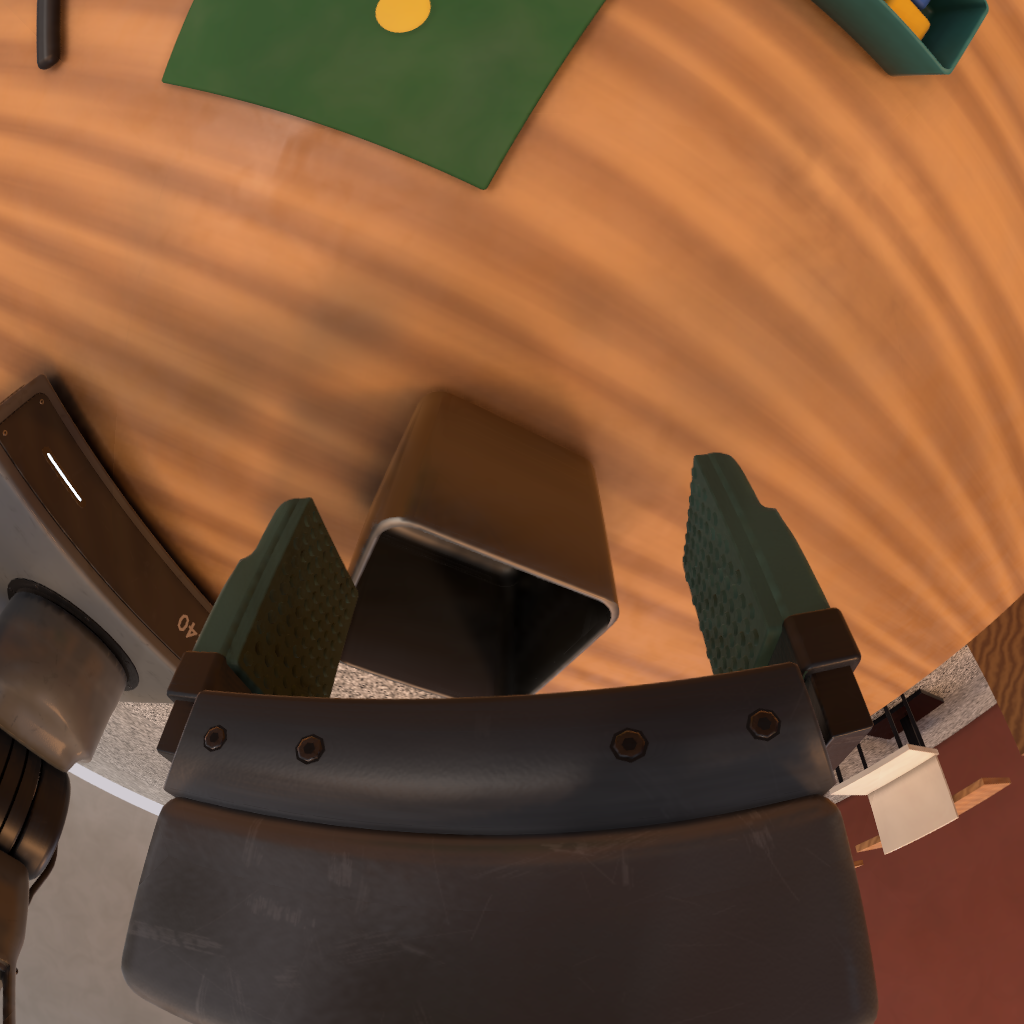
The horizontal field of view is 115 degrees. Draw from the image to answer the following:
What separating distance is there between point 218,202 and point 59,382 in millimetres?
211

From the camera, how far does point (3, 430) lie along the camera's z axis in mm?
216

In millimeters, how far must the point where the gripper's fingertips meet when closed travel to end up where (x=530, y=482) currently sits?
129

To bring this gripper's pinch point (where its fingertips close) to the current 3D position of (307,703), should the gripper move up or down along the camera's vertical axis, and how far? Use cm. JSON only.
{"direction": "down", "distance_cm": 2.3}

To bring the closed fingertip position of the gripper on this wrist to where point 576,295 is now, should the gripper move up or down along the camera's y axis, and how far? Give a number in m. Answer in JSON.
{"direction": "up", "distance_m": 0.120}

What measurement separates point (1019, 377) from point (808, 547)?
24.0 cm

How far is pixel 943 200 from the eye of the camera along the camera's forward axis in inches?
7.32

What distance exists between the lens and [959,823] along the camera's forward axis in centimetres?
216.6

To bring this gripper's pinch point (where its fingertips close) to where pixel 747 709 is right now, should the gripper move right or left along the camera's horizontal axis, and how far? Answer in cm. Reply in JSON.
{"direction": "right", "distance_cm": 3.2}

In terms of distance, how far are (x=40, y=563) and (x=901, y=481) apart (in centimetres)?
67.0

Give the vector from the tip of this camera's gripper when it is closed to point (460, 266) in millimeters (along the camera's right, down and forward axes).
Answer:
(-25, -133, 112)

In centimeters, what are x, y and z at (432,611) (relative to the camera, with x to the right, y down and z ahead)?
(-5.1, 6.4, 31.9)

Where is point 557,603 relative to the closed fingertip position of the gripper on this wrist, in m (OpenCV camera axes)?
(0.028, 0.048, 0.159)

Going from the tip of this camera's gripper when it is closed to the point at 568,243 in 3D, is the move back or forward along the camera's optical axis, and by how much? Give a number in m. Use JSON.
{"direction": "forward", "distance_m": 0.103}

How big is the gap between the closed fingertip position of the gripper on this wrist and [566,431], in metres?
0.19

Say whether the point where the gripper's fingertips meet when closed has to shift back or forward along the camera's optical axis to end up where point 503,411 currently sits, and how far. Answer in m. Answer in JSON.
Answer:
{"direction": "forward", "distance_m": 0.167}

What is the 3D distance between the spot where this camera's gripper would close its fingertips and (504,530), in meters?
0.09

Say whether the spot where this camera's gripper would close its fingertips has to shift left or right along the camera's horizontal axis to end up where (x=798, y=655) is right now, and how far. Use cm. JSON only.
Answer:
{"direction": "right", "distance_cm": 4.6}

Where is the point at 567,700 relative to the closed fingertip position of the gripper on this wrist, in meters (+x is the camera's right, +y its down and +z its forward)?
(0.009, 0.020, -0.067)

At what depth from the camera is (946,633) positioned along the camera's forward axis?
1.484 ft
